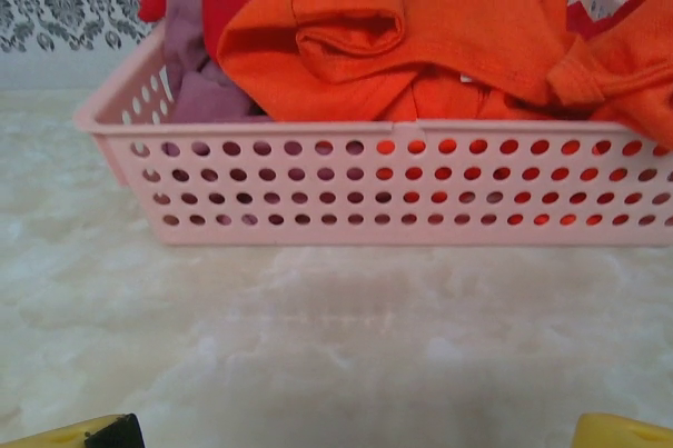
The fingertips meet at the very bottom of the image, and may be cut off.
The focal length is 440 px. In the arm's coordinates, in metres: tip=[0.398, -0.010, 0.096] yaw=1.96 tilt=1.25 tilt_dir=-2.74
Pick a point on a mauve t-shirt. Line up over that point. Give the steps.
Mauve t-shirt: at (200, 99)
Where the gripper would land: below the picture
Offset right in the picture: about -0.087 m
Offset up in the picture: about 0.200 m
Picture right, in the arm's axes = (cos(yaw), sin(yaw)) = (cos(1.96), sin(1.96)) = (-0.379, 0.925)
Picture up, in the arm's axes = (-sin(yaw), cos(yaw)) = (-0.925, -0.379)
Move = offset right * picture right + offset up * picture up = -0.087 * (-0.379, 0.925) + 0.200 * (-0.925, -0.379) = (-0.152, -0.156) m
New position = tip + move = (0.398, -0.010) + (-0.152, -0.156) = (0.246, -0.166) m
Distance to move = sqrt((-0.152)^2 + (-0.156)^2) = 0.218 m
Lined up to begin with (within 0.02 m)? 0.218 >= 0.02, so no
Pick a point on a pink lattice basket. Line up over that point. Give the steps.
Pink lattice basket: at (389, 189)
Where the gripper would land: below the picture
Offset right in the picture: about 0.016 m
Offset up in the picture: about 0.148 m
Picture right, in the arm's axes = (cos(yaw), sin(yaw)) = (cos(1.96), sin(1.96)) = (-0.379, 0.925)
Picture up, in the arm's axes = (-sin(yaw), cos(yaw)) = (-0.925, -0.379)
Move = offset right * picture right + offset up * picture up = 0.016 * (-0.379, 0.925) + 0.148 * (-0.925, -0.379) = (-0.143, -0.041) m
New position = tip + move = (0.398, -0.010) + (-0.143, -0.041) = (0.255, -0.051) m
Distance to move = sqrt((-0.143)^2 + (-0.041)^2) = 0.149 m
Lined up to begin with (within 0.02 m)? 0.149 >= 0.02, so no
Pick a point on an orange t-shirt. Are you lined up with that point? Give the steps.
Orange t-shirt: at (445, 56)
Where the gripper would land: below the picture
Offset right in the picture: about 0.044 m
Offset up in the picture: about 0.180 m
Picture right, in the arm's axes = (cos(yaw), sin(yaw)) = (cos(1.96), sin(1.96)) = (-0.379, 0.925)
Picture up, in the arm's axes = (-sin(yaw), cos(yaw)) = (-0.925, -0.379)
Move = offset right * picture right + offset up * picture up = 0.044 * (-0.379, 0.925) + 0.180 * (-0.925, -0.379) = (-0.183, -0.028) m
New position = tip + move = (0.398, -0.010) + (-0.183, -0.028) = (0.215, -0.038) m
Distance to move = sqrt((-0.183)^2 + (-0.028)^2) = 0.185 m
Lined up (within 0.02 m)? 0.185 >= 0.02, so no
